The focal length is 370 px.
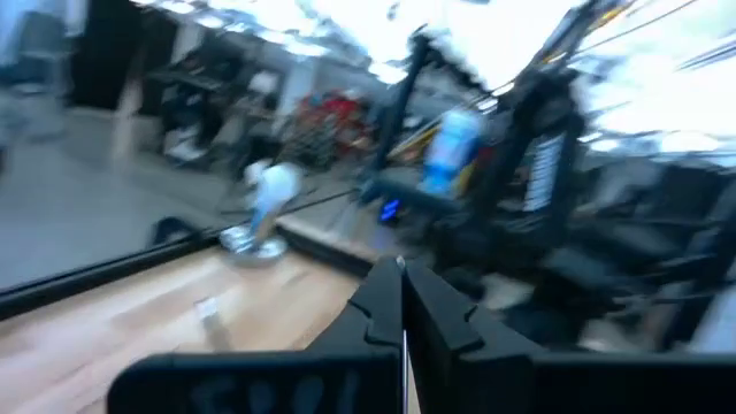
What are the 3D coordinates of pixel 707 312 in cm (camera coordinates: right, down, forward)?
(49.3, 14.9, 53.9)

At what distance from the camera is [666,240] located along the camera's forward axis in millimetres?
564

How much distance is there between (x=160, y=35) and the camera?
12.984ft

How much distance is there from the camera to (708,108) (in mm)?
3291

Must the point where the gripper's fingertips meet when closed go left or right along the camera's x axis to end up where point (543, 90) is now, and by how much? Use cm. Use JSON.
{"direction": "right", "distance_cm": 21.9}

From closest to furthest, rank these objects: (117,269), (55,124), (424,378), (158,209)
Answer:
(424,378) < (117,269) < (158,209) < (55,124)

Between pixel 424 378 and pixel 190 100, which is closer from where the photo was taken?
pixel 424 378

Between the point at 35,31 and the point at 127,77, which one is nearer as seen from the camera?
the point at 35,31

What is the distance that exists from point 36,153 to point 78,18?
61.51 inches

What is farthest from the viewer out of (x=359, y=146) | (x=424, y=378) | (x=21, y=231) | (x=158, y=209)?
(x=359, y=146)

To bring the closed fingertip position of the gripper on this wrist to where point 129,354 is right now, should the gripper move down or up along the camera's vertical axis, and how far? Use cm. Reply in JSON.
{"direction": "down", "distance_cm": 11.0}

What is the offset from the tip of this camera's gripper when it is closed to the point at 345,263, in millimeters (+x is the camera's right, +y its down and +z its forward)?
(-56, 78, 563)

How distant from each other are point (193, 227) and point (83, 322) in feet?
0.765

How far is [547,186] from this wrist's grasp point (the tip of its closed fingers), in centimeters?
40.9

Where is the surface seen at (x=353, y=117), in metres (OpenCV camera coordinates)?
(-0.229, -1.201, 4.843)

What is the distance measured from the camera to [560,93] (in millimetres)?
488

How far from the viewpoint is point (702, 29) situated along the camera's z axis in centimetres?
325.1

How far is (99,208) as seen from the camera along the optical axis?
2451mm

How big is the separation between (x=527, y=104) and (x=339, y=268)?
0.403m

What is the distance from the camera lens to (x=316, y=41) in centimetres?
451.1

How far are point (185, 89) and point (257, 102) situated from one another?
0.785 metres

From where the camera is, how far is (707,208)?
1.790 feet

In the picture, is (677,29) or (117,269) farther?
(677,29)

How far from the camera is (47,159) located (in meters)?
2.966

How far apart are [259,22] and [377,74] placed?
59.91 inches

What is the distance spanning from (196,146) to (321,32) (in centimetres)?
200.9

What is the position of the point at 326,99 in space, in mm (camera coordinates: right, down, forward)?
(-572, -1403, 4711)
